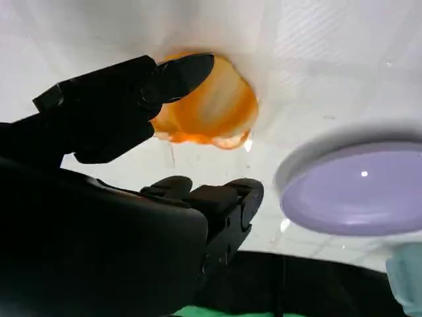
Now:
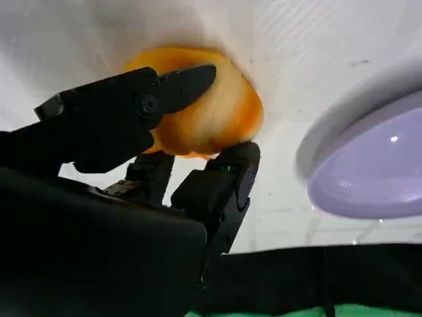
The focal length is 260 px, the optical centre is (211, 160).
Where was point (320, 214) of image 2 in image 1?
[286, 223]
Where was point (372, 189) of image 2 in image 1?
[328, 209]
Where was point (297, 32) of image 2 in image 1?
[291, 91]
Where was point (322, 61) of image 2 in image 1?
[304, 112]
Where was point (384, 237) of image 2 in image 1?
[334, 254]
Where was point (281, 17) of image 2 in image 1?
[284, 81]
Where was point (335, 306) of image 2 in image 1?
[284, 314]
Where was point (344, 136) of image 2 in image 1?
[312, 164]
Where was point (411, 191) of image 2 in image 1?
[356, 216]
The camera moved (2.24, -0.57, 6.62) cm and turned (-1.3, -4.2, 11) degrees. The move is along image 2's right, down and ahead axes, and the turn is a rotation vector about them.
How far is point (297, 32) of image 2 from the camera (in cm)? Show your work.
Match in image 1: (291, 91)
Lens distortion: small
Without the rotation = (291, 91) rotated by (1.3, 4.2, -11) degrees = (297, 67)
Shift in y = 67 − 32 = 35 px
Pixels from centre = 67 − 160 = -93 px
Depth = (focal length × move down − pixels from centre × move ahead) / shift = (260 × (-0.57) − (-93) × 6.62) / 35 = (-148.2 − (-615.66)) / 35 = 467.46 / 35 = 13.4 cm
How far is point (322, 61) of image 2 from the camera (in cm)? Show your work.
Match in image 1: (304, 112)
Lens distortion: small
Without the rotation = (304, 112) rotated by (1.3, 4.2, -11) degrees = (315, 85)
Shift in y = 85 − 61 = 24 px
Pixels from centre = 85 − 160 = -75 px
Depth = (focal length × move down − pixels from centre × move ahead) / shift = (260 × (-0.57) − (-75) × 6.62) / 24 = (-148.2 − (-496.5)) / 24 = 348.3 / 24 = 14.5 cm
